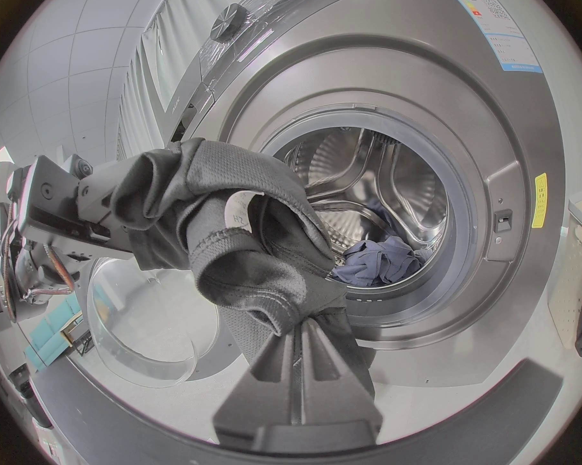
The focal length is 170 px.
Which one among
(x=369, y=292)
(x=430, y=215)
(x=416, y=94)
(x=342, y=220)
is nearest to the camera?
(x=416, y=94)

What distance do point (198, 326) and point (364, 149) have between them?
0.556 meters

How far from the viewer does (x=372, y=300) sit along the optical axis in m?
0.286

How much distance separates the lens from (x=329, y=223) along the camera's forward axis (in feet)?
1.812

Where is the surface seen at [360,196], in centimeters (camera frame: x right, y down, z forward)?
(18.7, -9.7, 42.5)

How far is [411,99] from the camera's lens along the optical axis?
0.098m

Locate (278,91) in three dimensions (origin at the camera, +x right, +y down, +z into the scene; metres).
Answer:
(-0.014, -0.158, 0.152)

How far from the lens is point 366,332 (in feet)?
0.890

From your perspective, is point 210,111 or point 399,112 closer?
point 399,112

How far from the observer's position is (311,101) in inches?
5.65

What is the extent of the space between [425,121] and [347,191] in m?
0.343

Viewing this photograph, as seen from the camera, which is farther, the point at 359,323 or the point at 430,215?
the point at 430,215

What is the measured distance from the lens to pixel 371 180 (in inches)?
15.27

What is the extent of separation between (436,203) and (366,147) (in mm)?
238

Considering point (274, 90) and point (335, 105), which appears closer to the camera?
point (335, 105)

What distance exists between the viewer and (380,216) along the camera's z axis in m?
0.420

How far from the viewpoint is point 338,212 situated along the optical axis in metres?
0.511

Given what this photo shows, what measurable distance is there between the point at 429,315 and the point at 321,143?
471mm

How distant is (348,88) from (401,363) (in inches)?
17.75

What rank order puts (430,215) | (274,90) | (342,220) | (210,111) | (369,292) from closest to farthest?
(274,90) → (210,111) → (369,292) → (430,215) → (342,220)

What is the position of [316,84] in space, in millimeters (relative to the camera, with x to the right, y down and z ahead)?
(25, -149, 131)

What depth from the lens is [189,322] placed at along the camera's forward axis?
0.923 feet

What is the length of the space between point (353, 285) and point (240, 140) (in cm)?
33.9
